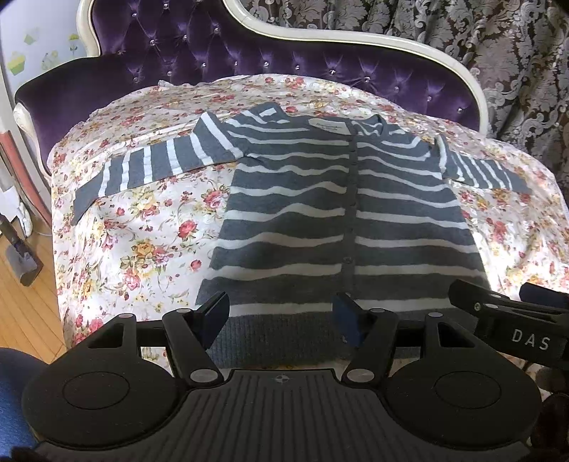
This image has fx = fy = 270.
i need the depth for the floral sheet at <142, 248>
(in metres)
0.276 metres
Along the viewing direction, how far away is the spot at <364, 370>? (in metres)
0.062 metres
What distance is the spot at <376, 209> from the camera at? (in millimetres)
300 millimetres
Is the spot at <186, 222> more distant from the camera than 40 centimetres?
Nope
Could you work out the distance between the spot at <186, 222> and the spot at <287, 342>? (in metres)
0.185 metres
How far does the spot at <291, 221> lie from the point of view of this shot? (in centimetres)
27.9 centimetres
